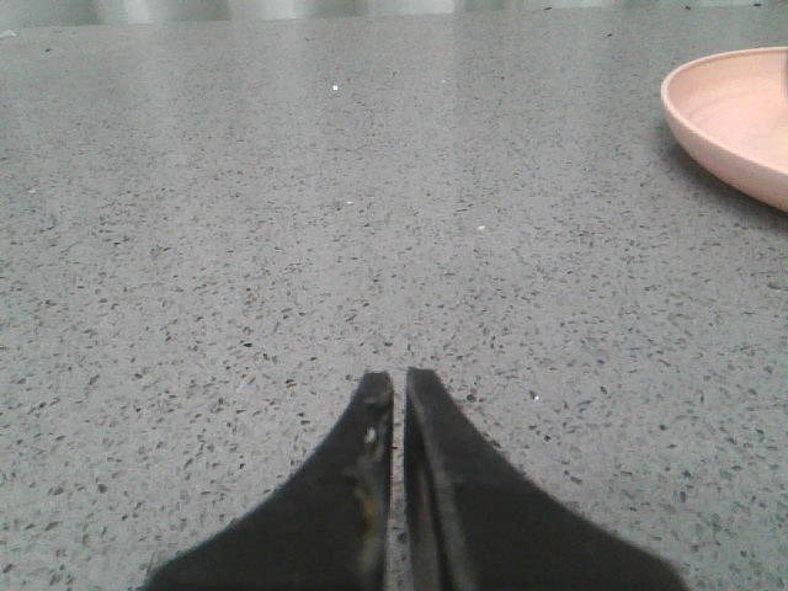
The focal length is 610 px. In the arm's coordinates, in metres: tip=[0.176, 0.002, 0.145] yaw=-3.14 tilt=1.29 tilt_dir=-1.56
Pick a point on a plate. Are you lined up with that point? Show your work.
Plate: at (723, 99)
Spot straight below the gripper: (390, 557)
Offset right in the image ≈ 0.186 m
Offset up in the image ≈ 0.263 m
Image right, in the arm's axes = (cos(yaw), sin(yaw)) = (cos(-3.14), sin(-3.14)) = (-1.000, -0.002)
Image up, in the arm's axes = (-sin(yaw), cos(yaw)) = (0.002, -1.000)
Move = offset right × image right + offset up × image up = 0.186 × (-1.000, -0.002) + 0.263 × (0.002, -1.000) = (-0.185, -0.263) m
New position = tip + move = (0.176, 0.002) + (-0.185, -0.263) = (-0.009, -0.261) m
Distance to move = √((-0.185)² + (-0.263)²) = 0.322 m
Lined up (within 0.02 m)? 0.322 ≥ 0.02, so no
